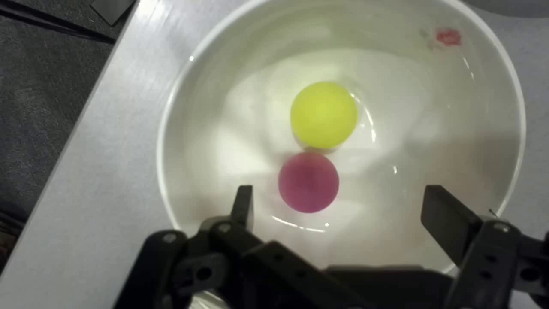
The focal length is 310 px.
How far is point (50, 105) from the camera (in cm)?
101.3
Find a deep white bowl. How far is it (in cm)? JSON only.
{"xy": [429, 86], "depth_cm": 17.9}
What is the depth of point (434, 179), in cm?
19.4
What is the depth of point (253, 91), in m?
0.19
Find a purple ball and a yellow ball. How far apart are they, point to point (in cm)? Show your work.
Purple ball: at (308, 182), depth ≈ 19.8 cm
Yellow ball: at (324, 115), depth ≈ 17.3 cm
Gap across the image ≈ 3.9 cm
Depth gap = 19.8 - 17.3 = 2.5 cm
Total distance = √(gap across the image² + depth gap²) = √(3.9² + 2.5²) = 4.6 cm
